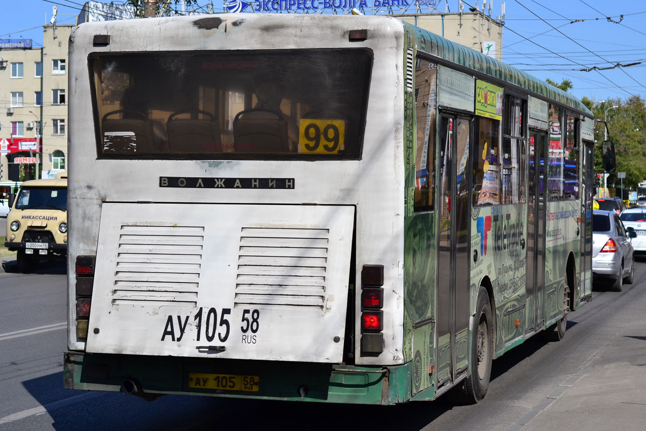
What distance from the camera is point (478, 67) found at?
773cm

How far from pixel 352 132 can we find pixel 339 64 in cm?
46

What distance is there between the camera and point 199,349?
5824mm

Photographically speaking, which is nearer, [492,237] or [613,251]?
[492,237]

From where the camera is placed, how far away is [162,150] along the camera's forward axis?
630 centimetres

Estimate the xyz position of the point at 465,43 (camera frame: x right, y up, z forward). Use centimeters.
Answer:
(1078, 1298, 6900)

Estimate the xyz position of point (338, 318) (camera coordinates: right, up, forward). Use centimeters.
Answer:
(10, -64, 570)

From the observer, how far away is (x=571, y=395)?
827 centimetres

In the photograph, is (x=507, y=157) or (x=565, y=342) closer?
(x=507, y=157)

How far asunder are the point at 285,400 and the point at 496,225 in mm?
3284

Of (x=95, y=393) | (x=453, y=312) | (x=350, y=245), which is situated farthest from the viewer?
(x=95, y=393)

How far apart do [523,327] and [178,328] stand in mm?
4877

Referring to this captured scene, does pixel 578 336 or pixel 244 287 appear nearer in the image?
pixel 244 287

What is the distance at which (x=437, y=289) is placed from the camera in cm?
668

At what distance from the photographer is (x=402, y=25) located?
19.6ft

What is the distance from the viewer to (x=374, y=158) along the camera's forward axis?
19.4ft

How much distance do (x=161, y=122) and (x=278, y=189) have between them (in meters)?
1.00

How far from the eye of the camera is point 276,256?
5887 millimetres

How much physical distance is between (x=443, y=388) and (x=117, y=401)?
119 inches

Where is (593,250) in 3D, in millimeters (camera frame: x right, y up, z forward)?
(5740, -748, 19344)

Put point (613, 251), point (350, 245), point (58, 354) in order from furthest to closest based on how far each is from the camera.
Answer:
point (613, 251) → point (58, 354) → point (350, 245)

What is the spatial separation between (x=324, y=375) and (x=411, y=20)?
65563 mm

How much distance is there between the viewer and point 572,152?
12211mm
